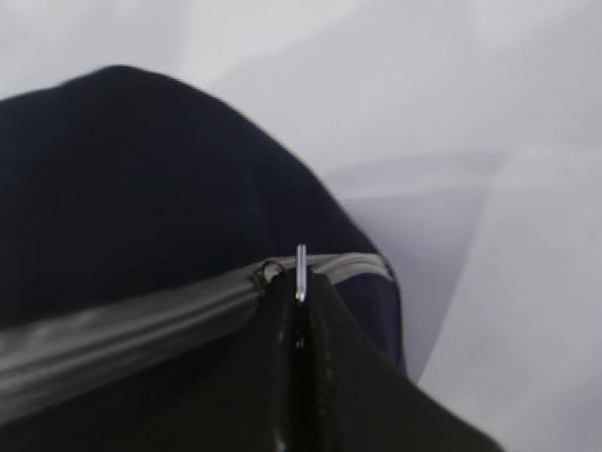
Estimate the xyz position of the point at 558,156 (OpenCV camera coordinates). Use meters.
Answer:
(0.153, -0.031, 0.280)

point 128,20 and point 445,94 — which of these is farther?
point 128,20

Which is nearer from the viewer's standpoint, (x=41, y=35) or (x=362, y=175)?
(x=362, y=175)

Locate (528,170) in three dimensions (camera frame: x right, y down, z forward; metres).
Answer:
(0.137, -0.023, 0.282)

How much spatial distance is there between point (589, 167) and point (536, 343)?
108 mm

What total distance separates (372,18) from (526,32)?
0.331 ft

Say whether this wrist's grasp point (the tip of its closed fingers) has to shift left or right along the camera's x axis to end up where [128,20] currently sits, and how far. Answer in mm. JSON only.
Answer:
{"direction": "left", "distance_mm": 140}

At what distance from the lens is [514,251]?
0.275 m

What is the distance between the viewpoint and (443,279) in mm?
280

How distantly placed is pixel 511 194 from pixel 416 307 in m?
0.090

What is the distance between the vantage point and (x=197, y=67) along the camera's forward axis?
0.352 metres

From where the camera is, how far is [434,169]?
0.296m

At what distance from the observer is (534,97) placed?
0.291 meters

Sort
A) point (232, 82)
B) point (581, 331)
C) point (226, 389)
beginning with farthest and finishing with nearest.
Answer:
point (232, 82) → point (581, 331) → point (226, 389)

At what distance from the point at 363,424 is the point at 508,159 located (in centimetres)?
26.2

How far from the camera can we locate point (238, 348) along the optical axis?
0.082 metres

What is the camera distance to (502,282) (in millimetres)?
273

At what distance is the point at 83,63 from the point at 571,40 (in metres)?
0.357

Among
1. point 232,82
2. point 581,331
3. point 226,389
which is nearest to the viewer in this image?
point 226,389

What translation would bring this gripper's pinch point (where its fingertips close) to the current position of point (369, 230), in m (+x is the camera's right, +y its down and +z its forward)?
(0.044, -0.012, 0.175)

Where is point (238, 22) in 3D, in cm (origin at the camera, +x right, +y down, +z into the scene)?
(-4.9, -14.2, 35.3)

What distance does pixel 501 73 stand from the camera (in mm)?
299

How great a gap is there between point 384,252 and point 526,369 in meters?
0.101

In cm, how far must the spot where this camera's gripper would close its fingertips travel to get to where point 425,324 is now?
17.9

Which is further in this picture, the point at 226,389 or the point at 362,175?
the point at 362,175

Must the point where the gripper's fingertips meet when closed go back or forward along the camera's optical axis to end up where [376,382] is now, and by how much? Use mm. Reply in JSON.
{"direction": "back", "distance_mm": 49}

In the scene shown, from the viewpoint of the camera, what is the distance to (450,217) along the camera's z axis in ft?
0.942
